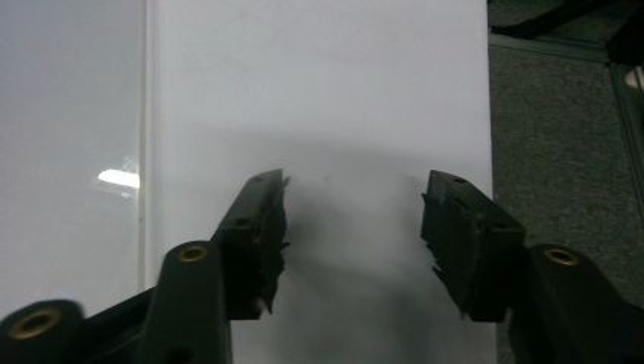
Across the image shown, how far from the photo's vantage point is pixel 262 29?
6.46 inches

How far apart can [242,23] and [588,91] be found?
123.6cm

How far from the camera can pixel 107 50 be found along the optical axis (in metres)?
0.158

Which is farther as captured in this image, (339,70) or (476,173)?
(339,70)

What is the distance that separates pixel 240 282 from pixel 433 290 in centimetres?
6.7

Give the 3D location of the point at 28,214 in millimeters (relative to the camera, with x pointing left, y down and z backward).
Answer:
(106, 12, -118)

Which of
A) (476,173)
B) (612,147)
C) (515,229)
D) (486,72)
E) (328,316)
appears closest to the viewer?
(515,229)

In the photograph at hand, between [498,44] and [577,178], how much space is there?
514 millimetres

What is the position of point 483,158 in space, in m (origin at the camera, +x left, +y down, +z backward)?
(-0.064, -0.009, -0.130)

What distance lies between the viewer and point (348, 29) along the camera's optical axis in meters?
0.164

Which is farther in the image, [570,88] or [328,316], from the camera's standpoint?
[570,88]

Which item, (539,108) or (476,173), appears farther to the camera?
(539,108)

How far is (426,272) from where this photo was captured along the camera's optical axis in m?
0.108

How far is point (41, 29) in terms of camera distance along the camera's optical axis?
0.165 meters

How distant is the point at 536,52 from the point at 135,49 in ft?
4.240

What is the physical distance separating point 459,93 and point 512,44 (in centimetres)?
120.6

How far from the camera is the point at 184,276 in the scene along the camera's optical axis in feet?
0.201

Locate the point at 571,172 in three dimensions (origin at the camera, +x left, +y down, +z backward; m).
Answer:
(-0.688, -0.026, -0.899)

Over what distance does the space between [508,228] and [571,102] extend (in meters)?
1.210

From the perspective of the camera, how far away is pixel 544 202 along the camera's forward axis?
0.860 m

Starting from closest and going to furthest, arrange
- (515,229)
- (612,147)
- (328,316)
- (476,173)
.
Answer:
(515,229) < (328,316) < (476,173) < (612,147)

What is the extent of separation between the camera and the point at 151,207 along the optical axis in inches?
4.70

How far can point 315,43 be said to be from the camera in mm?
159
